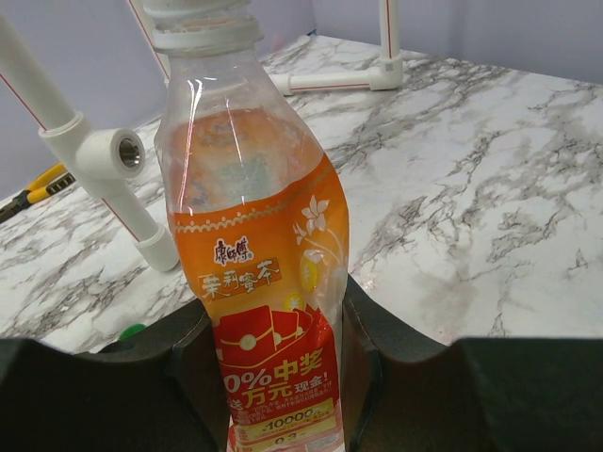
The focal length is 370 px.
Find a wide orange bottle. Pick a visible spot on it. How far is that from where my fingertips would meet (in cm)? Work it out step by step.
Where the fingertips would meet: at (287, 277), depth ~ 14.9 cm
Wide orange bottle: at (256, 201), depth ~ 10.0 cm
Forward = object depth - fingertip depth = 10.0 - 14.9 = -4.9 cm
Right of the fingertips ~ -0.6 cm
Down from the fingertips ~ -2.7 cm
Total distance = sqrt(forward**2 + right**2 + down**2) = sqrt((-4.9)**2 + (-0.6)**2 + (-2.7)**2) = 5.6 cm
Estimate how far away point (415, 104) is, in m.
0.519
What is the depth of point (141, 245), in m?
0.352
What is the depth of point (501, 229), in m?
0.341
